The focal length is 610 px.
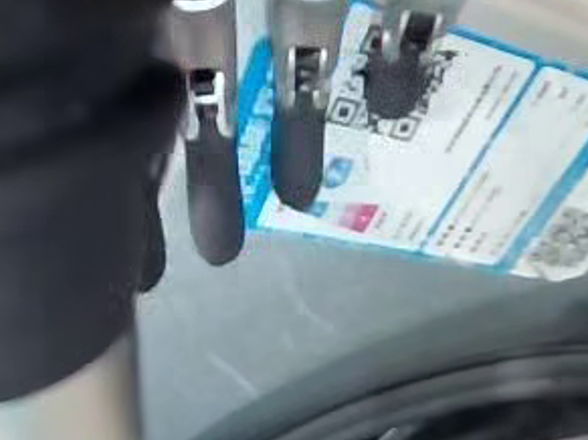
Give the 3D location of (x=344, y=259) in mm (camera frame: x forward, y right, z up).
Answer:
(204, 17, -13)

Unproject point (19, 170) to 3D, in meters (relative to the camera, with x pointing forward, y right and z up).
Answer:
(0.052, -0.024, 0.004)

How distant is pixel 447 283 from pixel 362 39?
10.7 cm

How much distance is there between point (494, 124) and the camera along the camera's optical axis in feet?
0.57

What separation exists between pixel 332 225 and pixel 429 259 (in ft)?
0.13

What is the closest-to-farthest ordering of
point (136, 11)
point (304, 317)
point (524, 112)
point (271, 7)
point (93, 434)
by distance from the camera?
point (136, 11) < point (93, 434) < point (271, 7) < point (524, 112) < point (304, 317)

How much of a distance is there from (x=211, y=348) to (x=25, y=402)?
165mm

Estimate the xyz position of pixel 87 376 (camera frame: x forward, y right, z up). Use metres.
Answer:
(0.069, -0.023, -0.017)

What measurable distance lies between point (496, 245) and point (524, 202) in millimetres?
19

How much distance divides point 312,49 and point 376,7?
0.03m

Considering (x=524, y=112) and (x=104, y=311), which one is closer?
(x=104, y=311)

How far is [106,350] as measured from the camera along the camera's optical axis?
0.231 feet

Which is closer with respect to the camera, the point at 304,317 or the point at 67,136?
the point at 67,136

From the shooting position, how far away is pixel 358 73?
6.11 inches

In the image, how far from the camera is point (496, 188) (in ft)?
0.62

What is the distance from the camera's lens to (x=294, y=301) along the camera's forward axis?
21.5cm

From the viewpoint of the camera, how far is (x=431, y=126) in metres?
0.17

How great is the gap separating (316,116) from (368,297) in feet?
0.32

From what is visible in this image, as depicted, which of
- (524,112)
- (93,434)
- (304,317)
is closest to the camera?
(93,434)

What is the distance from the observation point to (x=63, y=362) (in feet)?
0.22

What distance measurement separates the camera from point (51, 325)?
0.206ft

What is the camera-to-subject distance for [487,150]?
17.9 cm
